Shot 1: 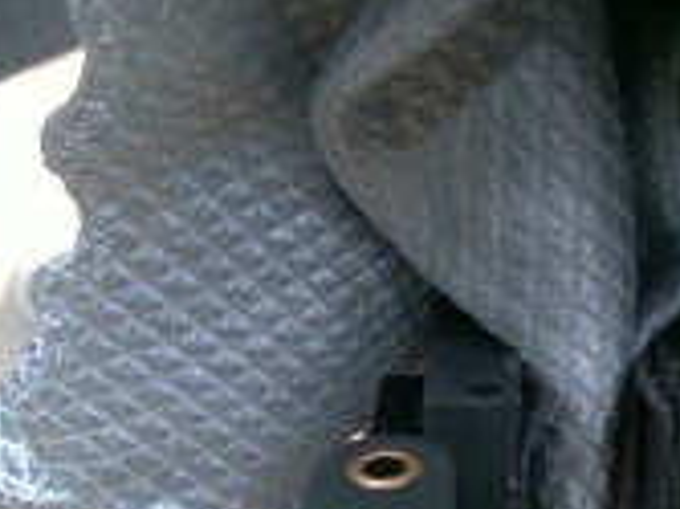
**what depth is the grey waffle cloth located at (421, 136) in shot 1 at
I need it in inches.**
3 in

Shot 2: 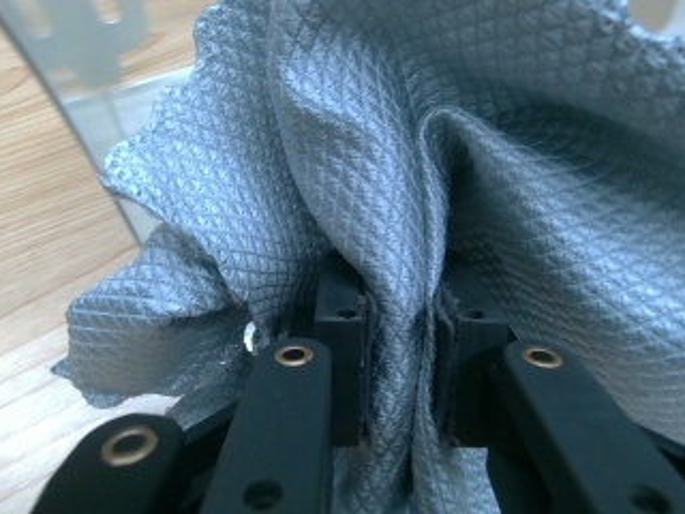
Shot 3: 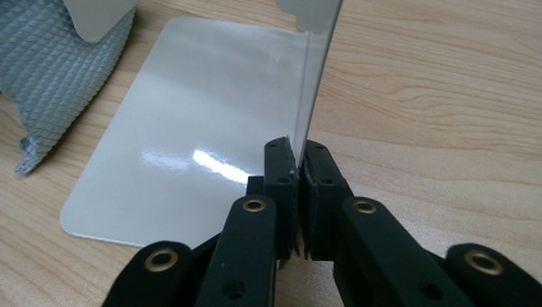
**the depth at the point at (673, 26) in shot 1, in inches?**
3 in

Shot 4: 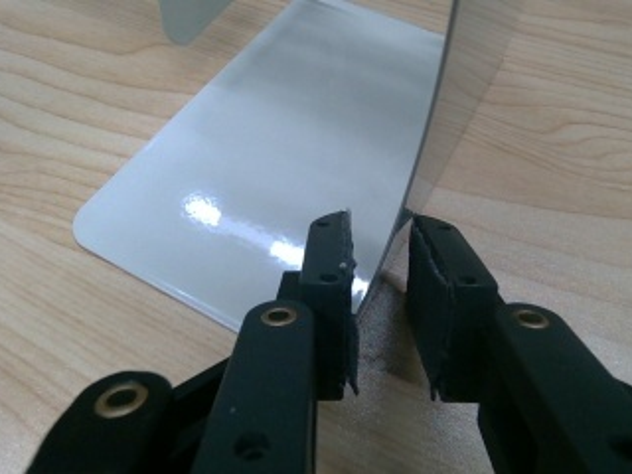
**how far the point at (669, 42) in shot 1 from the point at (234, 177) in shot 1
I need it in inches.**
2 in

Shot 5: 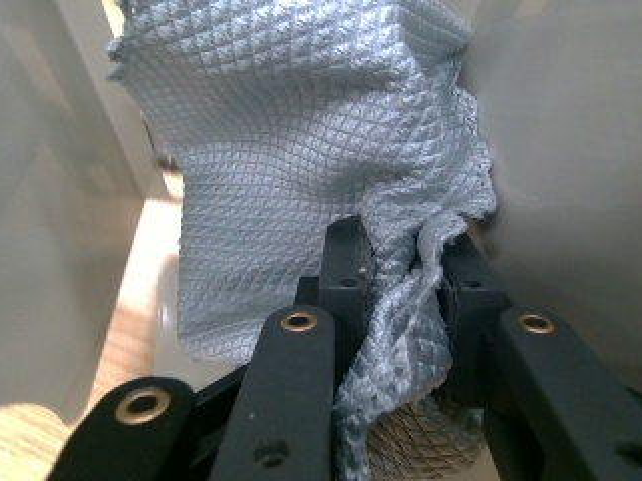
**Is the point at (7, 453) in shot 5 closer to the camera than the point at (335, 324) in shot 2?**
No

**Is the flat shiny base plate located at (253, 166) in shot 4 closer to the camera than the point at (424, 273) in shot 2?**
No

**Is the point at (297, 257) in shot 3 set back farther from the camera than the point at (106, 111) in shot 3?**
No

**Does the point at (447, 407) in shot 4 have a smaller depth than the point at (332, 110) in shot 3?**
Yes

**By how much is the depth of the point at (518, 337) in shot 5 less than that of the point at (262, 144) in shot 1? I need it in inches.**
1 in

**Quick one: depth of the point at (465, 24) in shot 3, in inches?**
7 in

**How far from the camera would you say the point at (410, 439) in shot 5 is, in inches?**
3 in

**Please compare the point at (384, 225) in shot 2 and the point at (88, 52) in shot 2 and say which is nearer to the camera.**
The point at (384, 225) in shot 2

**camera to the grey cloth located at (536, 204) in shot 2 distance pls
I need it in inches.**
3 in

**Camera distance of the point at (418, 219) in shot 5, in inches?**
4 in

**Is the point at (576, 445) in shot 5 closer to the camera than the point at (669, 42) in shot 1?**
Yes

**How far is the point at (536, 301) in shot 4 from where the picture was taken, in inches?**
4 in

